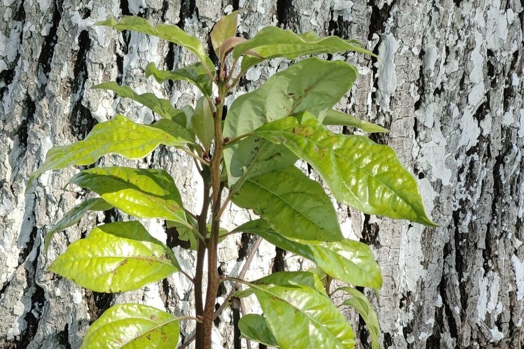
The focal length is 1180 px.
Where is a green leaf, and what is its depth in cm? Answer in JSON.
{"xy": [352, 168], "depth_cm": 86.3}
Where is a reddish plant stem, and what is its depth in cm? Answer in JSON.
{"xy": [210, 290], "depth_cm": 93.4}
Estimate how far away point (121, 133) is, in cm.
87.8
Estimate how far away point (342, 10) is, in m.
1.152
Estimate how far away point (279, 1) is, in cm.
114.6
